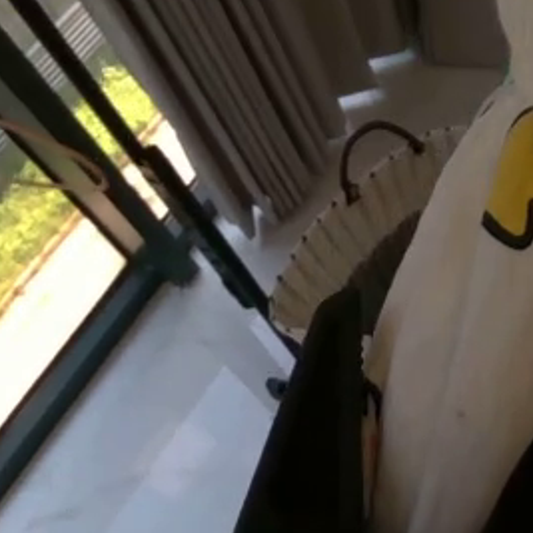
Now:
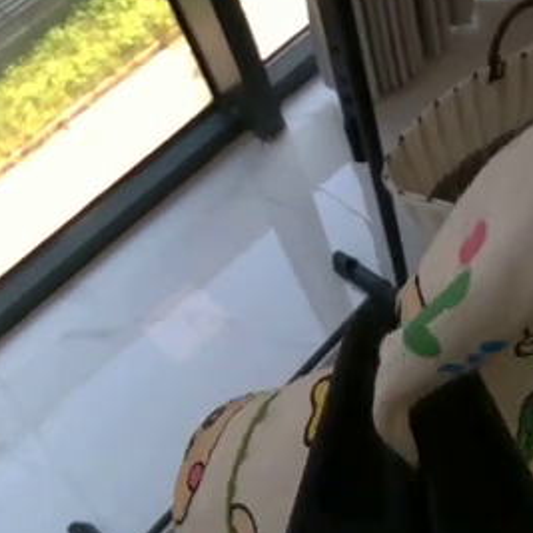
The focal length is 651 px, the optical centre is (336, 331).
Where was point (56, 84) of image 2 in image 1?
[5, 256]
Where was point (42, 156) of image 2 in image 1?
[5, 326]
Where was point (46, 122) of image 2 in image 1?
[3, 293]
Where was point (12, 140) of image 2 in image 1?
out of view
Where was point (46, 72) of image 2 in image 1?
out of view
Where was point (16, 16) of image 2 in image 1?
out of view
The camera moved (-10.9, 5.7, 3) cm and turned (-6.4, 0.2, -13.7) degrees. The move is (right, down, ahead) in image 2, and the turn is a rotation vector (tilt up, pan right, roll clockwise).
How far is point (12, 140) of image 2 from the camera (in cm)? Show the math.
In image 1: out of view, so can't triangulate
Depth: about 228.2 cm
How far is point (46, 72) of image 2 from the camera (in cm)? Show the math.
In image 1: out of view, so can't triangulate
Depth: about 226.9 cm
